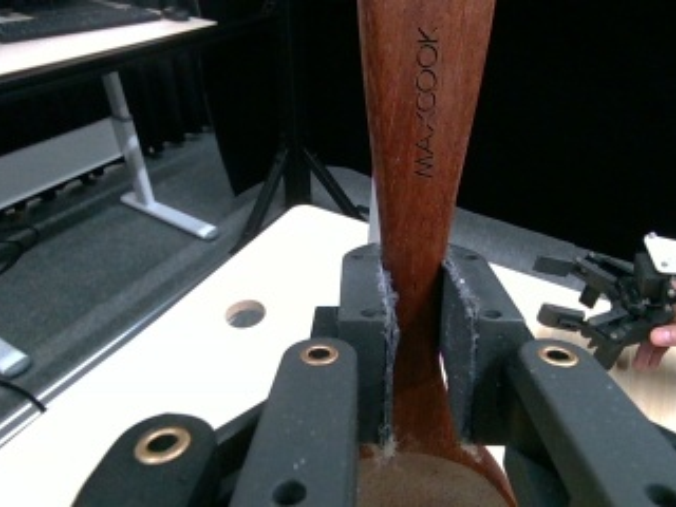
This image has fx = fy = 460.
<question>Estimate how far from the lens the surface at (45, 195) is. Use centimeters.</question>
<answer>Somewhere near 199.1 centimeters.</answer>
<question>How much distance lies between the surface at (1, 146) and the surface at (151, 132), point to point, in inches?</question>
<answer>~27.2 inches</answer>
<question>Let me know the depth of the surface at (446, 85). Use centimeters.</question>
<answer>Roughly 7.8 centimeters.</answer>
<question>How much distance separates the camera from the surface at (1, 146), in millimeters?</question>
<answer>That's 1748 millimeters.</answer>
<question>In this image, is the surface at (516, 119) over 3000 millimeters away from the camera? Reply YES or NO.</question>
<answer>NO.</answer>
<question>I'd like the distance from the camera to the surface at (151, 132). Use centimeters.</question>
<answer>It's about 233.1 centimeters away.</answer>
